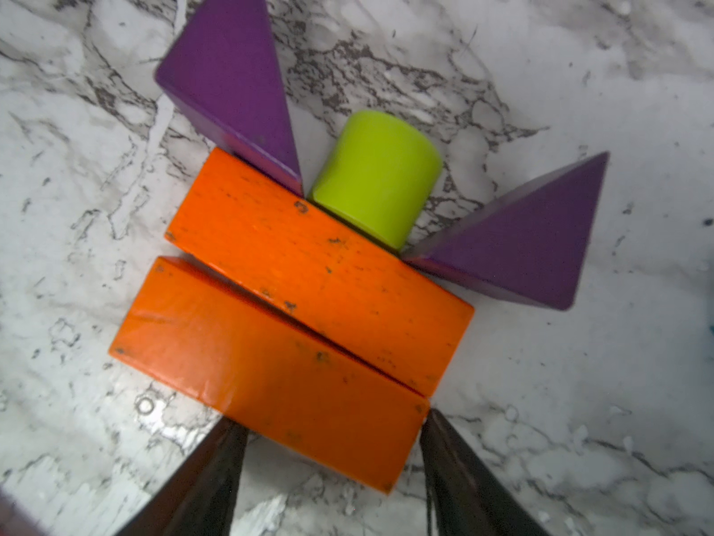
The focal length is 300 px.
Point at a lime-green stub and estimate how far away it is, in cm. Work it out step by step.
Location: (373, 179)
Edges: (332, 150), (427, 200)
Size in the image = √((427 − 332)² + (200 − 150)²) = 107 px
Actual size ≈ 3.3 cm
Depth = focal length × actual size / size in the image = 300 × 3.3 / 107 = 9.3 cm
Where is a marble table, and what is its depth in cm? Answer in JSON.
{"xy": [32, 231], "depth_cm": 9.5}
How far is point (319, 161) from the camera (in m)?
0.102
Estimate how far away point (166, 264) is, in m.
0.083
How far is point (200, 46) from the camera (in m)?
0.071
